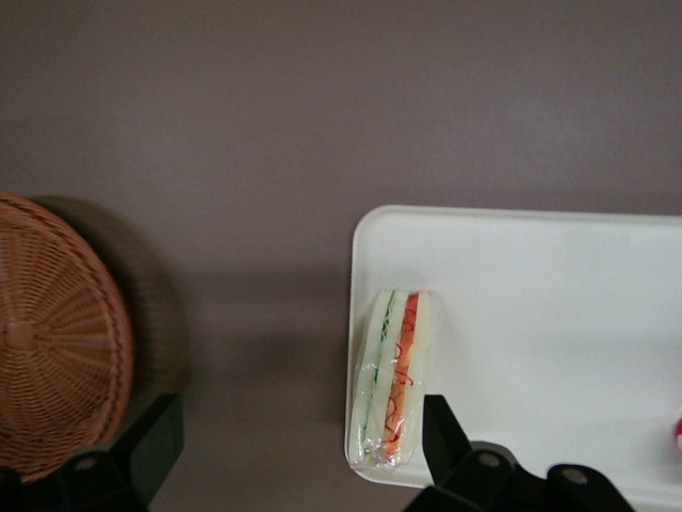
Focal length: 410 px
Find the distance between the spot at (594, 334) and the camera. About 35.6 centimeters.
What's the distance to the spot at (293, 360) from the camera position? Depth: 40.2 centimeters.
distance camera the spot at (214, 22) I'd say 36.8 centimeters.
The spot at (639, 349) — depth? Depth: 35.3 centimeters.
If I'm looking through this camera, how far away is the spot at (344, 421)? Close to 40.4 centimeters.
From where this photo was taken, how far away is the spot at (201, 91)? Its depth is about 37.8 centimeters.
How far do you reckon the spot at (373, 90) is from the spot at (344, 421)? 31.0 centimeters
In this picture, how far from the camera is the spot at (373, 90)? 35.7 centimeters.
